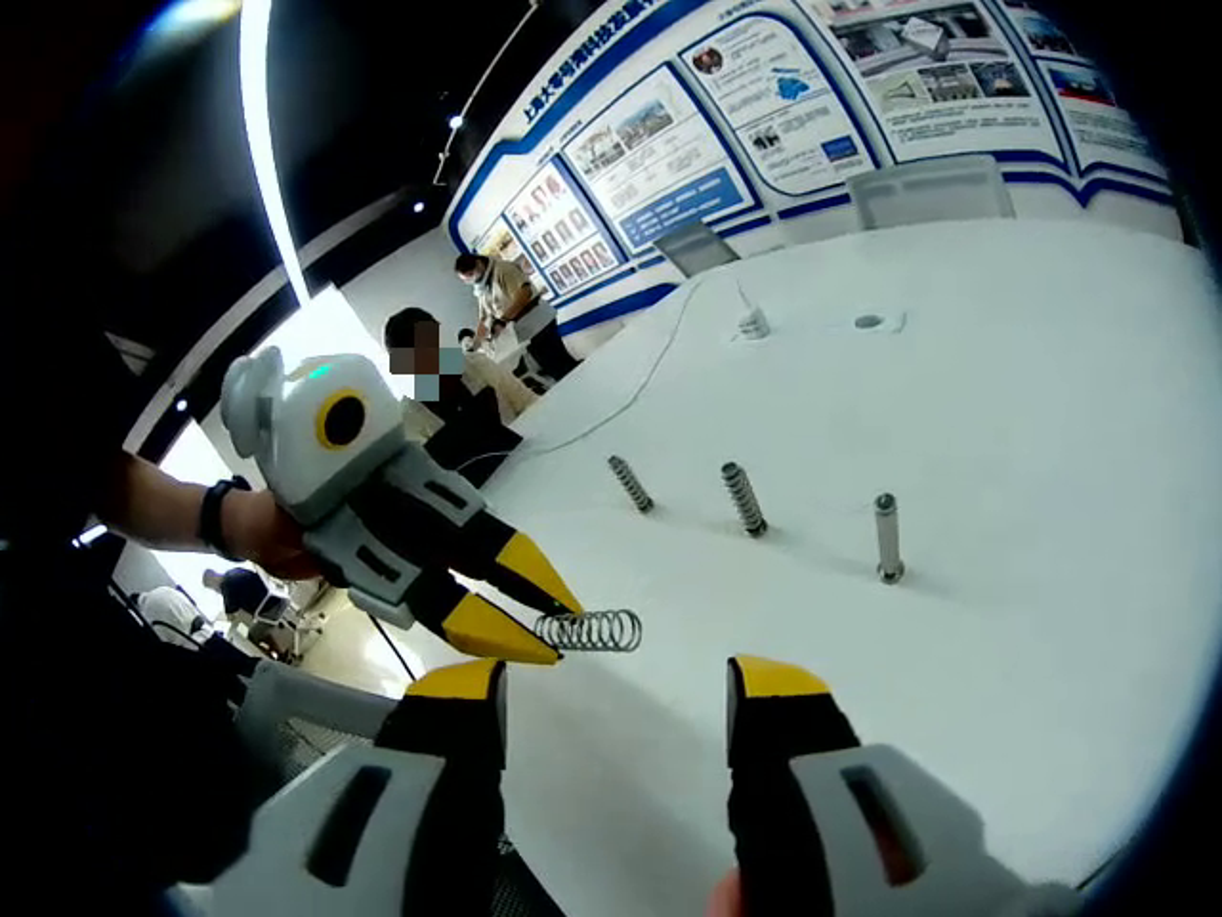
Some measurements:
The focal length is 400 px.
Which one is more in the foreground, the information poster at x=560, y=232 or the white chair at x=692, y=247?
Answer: white chair
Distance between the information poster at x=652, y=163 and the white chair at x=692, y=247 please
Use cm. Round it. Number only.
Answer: 80
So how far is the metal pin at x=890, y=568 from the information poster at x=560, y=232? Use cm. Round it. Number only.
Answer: 356
